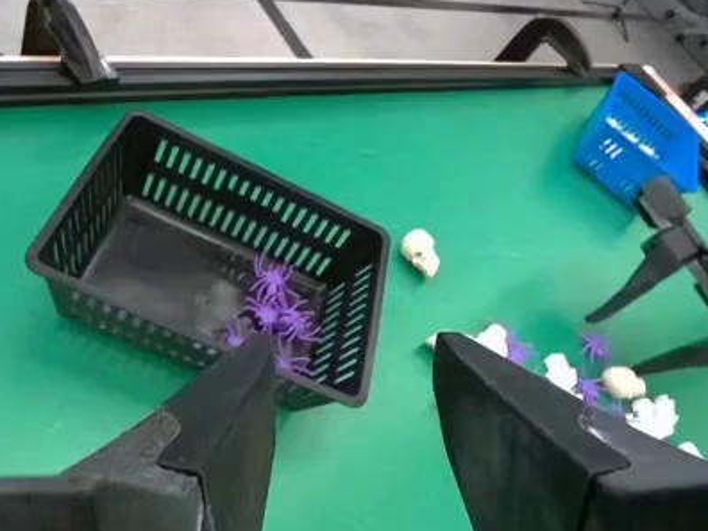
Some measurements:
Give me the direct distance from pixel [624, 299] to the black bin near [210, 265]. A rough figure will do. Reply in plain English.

Looks like 12 in.

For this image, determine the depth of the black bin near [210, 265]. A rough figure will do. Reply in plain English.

The camera is 13 in from the black bin near [210, 265].

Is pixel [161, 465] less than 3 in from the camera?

yes

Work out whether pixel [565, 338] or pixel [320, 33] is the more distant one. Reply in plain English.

That would be pixel [320, 33].

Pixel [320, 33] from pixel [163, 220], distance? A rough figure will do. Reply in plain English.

That's roughly 75 in.

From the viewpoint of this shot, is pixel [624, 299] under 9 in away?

no

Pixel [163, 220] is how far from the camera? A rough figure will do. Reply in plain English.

Somewhere near 13 in.

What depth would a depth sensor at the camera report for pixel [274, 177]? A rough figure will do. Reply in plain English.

I'd say 12 in.

